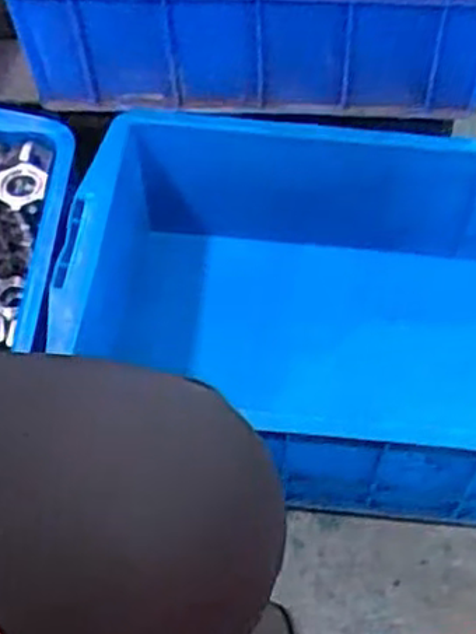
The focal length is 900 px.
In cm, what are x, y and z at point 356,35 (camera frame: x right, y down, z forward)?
(9.8, -23.1, 75.4)

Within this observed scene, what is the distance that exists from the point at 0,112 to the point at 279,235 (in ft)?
0.934

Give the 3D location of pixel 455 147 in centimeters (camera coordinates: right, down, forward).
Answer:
(19.3, -14.9, 79.7)

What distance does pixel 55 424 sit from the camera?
305mm

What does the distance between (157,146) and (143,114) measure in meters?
0.030

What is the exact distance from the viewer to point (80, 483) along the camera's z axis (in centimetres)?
30.7

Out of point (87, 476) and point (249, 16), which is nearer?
point (87, 476)

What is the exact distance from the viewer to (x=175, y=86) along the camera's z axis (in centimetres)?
81.5

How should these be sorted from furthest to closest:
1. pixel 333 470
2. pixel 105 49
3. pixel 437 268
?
pixel 437 268
pixel 105 49
pixel 333 470

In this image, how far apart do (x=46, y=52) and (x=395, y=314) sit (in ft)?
1.310

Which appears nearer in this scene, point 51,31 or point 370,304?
point 51,31

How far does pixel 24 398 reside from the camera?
303mm

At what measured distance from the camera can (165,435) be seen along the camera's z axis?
30.9cm

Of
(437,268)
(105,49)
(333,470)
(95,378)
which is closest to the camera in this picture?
(95,378)

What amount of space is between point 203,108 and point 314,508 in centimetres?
37.1

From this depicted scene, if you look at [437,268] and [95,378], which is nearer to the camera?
[95,378]

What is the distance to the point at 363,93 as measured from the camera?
80.5 centimetres

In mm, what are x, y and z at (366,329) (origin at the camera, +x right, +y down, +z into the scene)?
(127, 13, 882)

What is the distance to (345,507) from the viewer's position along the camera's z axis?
75.4cm

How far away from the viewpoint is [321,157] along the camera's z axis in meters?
0.815

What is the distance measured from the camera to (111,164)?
0.795m

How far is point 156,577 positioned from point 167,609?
12mm

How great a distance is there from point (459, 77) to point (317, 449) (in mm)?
348
